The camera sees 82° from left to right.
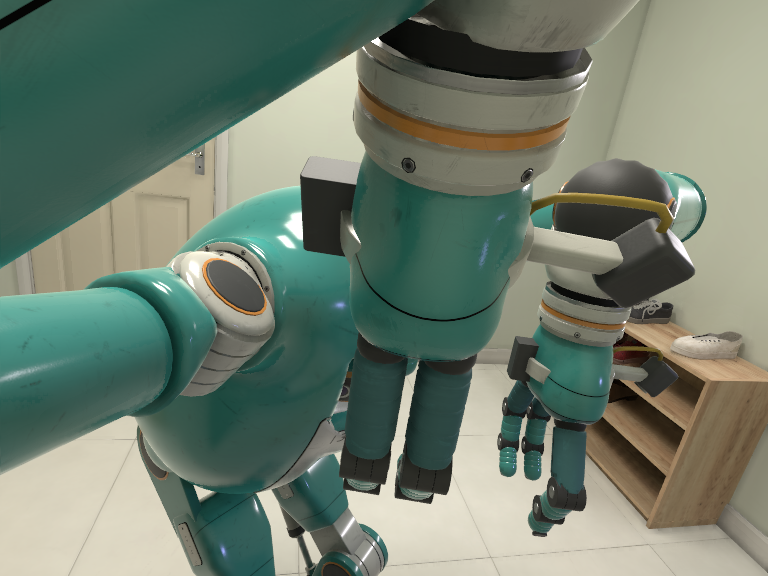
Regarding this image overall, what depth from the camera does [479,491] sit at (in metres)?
1.680

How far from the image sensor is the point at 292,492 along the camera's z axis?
82.7cm

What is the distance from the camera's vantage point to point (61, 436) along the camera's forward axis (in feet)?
0.752

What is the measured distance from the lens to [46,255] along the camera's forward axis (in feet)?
6.689

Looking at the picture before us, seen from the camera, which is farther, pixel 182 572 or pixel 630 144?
pixel 630 144

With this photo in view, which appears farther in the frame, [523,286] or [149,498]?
[523,286]

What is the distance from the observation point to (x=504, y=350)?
270.4cm

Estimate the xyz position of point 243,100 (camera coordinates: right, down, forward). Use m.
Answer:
(-0.022, -0.030, 0.071)

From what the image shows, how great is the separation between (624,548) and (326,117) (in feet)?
6.833

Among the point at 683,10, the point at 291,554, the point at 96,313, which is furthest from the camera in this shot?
the point at 683,10

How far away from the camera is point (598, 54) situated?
87.45 inches

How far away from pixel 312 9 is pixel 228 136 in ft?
7.119

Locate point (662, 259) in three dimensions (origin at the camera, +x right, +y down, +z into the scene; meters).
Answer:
(0.086, -0.009, 0.137)

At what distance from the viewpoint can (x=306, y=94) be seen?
202.3cm

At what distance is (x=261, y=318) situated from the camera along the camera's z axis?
388 mm

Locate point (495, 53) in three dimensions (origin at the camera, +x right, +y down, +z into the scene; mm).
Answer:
(23, -49, 92)

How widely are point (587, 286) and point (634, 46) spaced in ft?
8.402

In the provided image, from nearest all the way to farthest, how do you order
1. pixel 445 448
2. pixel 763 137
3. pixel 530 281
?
pixel 445 448 → pixel 763 137 → pixel 530 281

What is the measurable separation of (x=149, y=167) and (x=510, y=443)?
40.4cm

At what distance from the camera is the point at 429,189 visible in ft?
0.379

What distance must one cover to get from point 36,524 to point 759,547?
2336mm

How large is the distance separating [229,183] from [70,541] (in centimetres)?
147.5

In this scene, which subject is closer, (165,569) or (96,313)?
(96,313)
